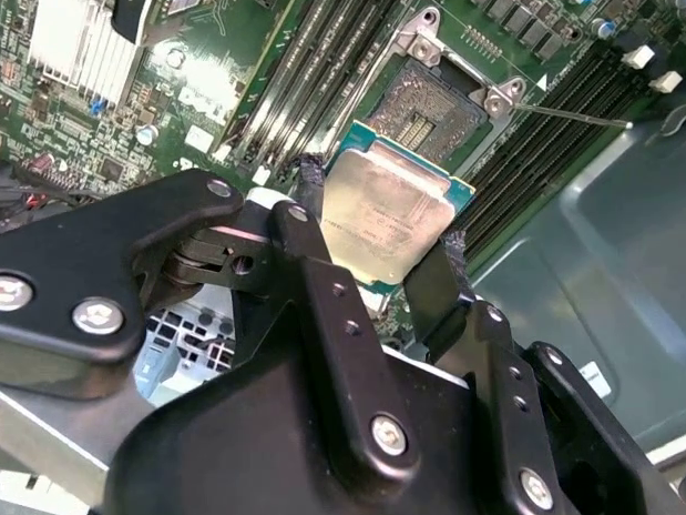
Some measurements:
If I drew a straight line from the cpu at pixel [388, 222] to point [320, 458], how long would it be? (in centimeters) Approximately 9.3 centimeters.
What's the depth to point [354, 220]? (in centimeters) Estimated at 14.4 centimeters.
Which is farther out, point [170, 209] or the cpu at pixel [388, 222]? Probably the cpu at pixel [388, 222].
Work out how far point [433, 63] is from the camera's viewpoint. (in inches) Point [433, 63] sits about 8.3 inches away.
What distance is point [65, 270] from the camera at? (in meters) About 0.065 meters from the camera.
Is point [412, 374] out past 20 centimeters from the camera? no
